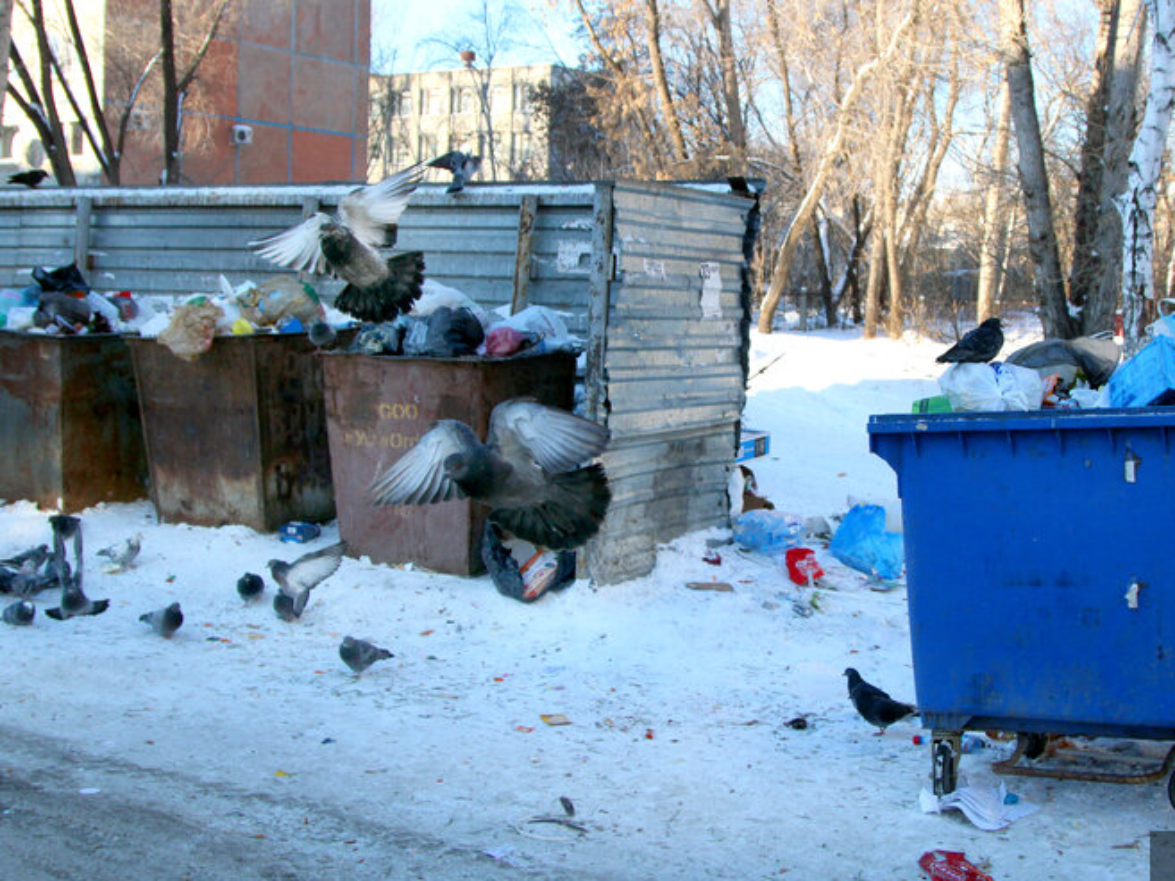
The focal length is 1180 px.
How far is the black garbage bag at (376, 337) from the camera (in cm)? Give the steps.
Endpoints: (348, 348), (401, 347)
Actual size ≈ 28.6 cm
Apparent size = √((401 − 348)² + (348 − 347)²) = 53 px
Depth = focal length × actual size ÷ apparent size = 1180 × 28.6 ÷ 53 = 636.8 cm
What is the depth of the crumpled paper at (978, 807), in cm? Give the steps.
Endpoints: (919, 807), (1038, 808)
Actual size ≈ 37.1 cm
Apparent size = √((1038 − 919)² + (808 − 807)²) = 119 px
Depth = focal length × actual size ÷ apparent size = 1180 × 37.1 ÷ 119 = 367.9 cm
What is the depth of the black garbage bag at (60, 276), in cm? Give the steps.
Endpoints: (35, 282), (84, 277)
Actual size ≈ 33.6 cm
Apparent size = √((84 − 35)² + (282 − 277)²) = 49 px
Depth = focal length × actual size ÷ apparent size = 1180 × 33.6 ÷ 49 = 809.1 cm
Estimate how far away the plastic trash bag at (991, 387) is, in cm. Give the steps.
Endpoints: (939, 388), (1045, 386)
Actual size ≈ 39.9 cm
Apparent size = √((1045 − 939)² + (388 − 386)²) = 106 px
Depth = focal length × actual size ÷ apparent size = 1180 × 39.9 ÷ 106 = 444.2 cm
